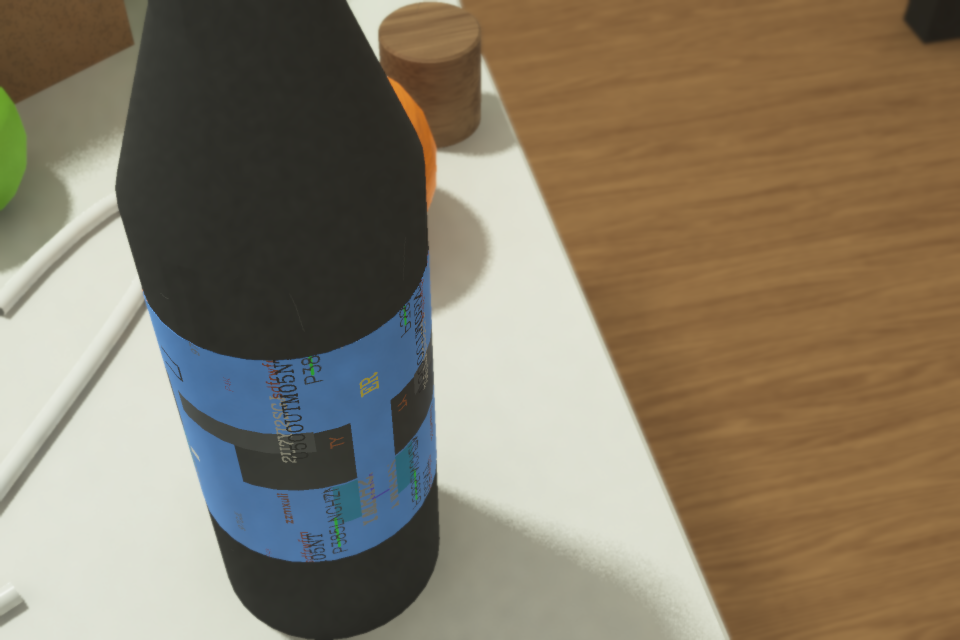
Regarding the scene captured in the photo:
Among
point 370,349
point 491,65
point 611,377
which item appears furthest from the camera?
point 491,65

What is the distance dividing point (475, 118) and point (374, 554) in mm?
208

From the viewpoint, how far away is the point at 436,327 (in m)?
0.393

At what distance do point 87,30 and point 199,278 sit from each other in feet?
0.970

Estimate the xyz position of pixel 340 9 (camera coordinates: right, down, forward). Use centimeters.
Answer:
(-2.4, -5.3, 20.8)

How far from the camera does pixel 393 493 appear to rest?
0.282 metres

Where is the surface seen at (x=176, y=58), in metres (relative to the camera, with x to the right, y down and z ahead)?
(-0.050, -0.043, 0.200)

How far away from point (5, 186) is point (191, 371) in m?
0.196

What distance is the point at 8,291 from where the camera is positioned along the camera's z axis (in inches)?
15.52

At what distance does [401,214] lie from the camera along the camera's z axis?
8.90 inches

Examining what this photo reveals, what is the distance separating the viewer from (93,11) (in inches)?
18.59

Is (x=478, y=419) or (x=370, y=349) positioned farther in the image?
(x=478, y=419)

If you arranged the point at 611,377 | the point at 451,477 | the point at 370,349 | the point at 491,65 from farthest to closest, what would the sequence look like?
the point at 491,65
the point at 611,377
the point at 451,477
the point at 370,349

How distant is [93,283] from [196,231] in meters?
0.207

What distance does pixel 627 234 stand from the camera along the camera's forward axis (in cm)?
174.1

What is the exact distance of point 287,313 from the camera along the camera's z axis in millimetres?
224

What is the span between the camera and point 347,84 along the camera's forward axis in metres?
0.209

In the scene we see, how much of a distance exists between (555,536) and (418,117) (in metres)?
0.139

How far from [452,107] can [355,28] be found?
0.747 feet

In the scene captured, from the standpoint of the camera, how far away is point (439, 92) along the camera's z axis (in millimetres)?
432

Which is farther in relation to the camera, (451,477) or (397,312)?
(451,477)

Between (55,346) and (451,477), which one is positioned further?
(55,346)

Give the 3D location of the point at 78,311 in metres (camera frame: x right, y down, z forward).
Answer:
(-0.132, -0.003, 0.397)
